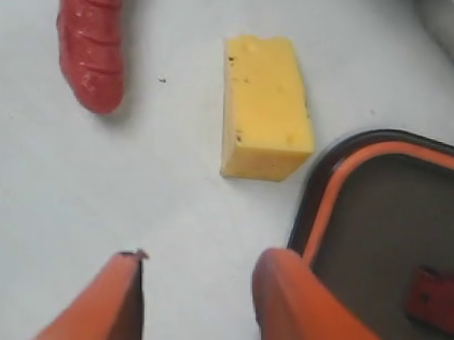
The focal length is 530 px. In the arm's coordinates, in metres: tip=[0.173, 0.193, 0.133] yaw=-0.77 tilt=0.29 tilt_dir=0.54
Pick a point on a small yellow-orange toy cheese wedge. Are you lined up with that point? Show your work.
Small yellow-orange toy cheese wedge: pixel (266, 105)
Going straight down, the gripper lands at: (179, 188)
Offset right in the image ~ 0.036 m
Offset up in the image ~ 0.042 m
Image right, in the arm's axes = (cos(yaw), sin(yaw)) = (cos(-0.77), sin(-0.77)) = (0.718, -0.696)
Image up, in the arm's axes = (-sin(yaw), cos(yaw)) = (0.696, 0.718)
Move = offset right * image right + offset up * image up = 0.036 * (0.718, -0.696) + 0.042 * (0.696, 0.718) = (0.055, 0.005) m
Target = tip + move = (0.173, 0.193) + (0.055, 0.005) = (0.228, 0.198) m
Distance to move = sqrt(0.055**2 + 0.005**2) = 0.055 m
Lined up (within 0.02 m)? 0.055 >= 0.02, so no
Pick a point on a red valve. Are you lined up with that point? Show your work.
Red valve: pixel (444, 302)
Going straight down, the gripper lands at: (179, 188)
Offset right in the image ~ 0.137 m
Offset up in the image ~ -0.057 m
Image right, in the arm's axes = (cos(yaw), sin(yaw)) = (cos(-0.77), sin(-0.77)) = (0.718, -0.696)
Image up, in the arm's axes = (-sin(yaw), cos(yaw)) = (0.696, 0.718)
Move = offset right * image right + offset up * image up = 0.137 * (0.718, -0.696) + (-0.057) * (0.696, 0.718) = (0.059, -0.136) m
Target = tip + move = (0.173, 0.193) + (0.059, -0.136) = (0.232, 0.057) m
Distance to move = sqrt(0.059**2 + (-0.136)**2) = 0.148 m
Lined up (within 0.02 m)? 0.148 >= 0.02, so no
